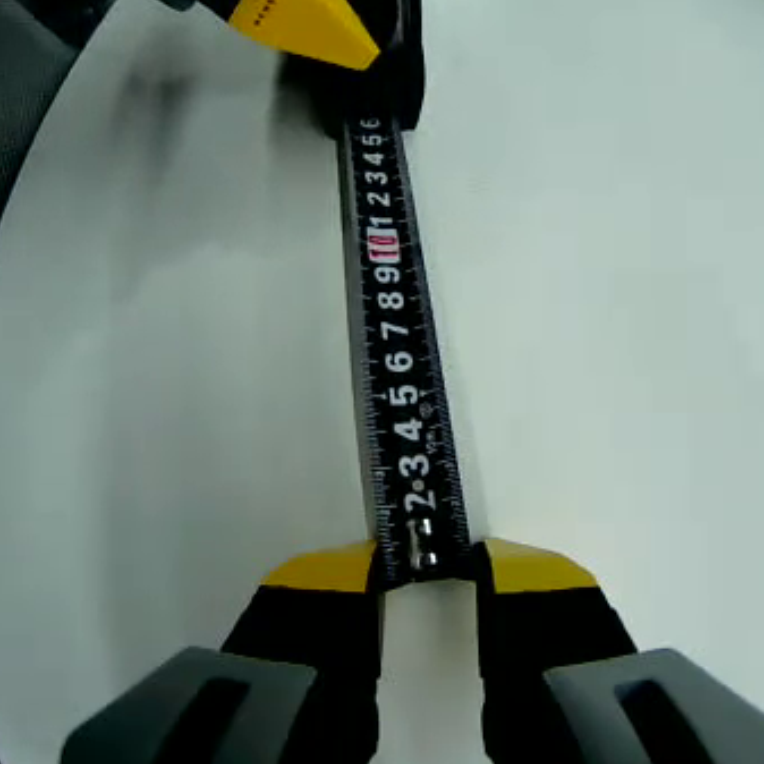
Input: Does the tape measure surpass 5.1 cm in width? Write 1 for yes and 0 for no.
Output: 0
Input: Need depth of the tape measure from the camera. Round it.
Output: 13 cm
